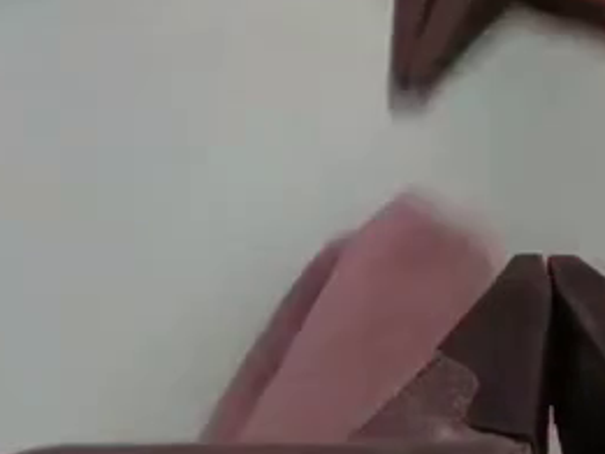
Guess how far pixel 531,420 is from the lens. Measure in cm.
Answer: Around 6.1 cm
How far are pixel 112,200 and pixel 135,431 from each other? Measure in cm.
Answer: Around 12.7 cm
What's the distance to pixel 149,378 from the camera position? Measure in cm.
Answer: Around 33.1 cm
what is distance of pixel 112,200 to the camera
Measure in cm.
Answer: Around 39.8 cm
Let me know whether pixel 89,225 is farther from the camera than 80 cm.
Answer: No
Measure the straight-line distance from pixel 149,378 to pixel 165,154. Measure in cm.
Answer: Around 13.6 cm
Give the depth of pixel 165,154 relative to the camera. Measure in cm.
Answer: Around 42.2 cm
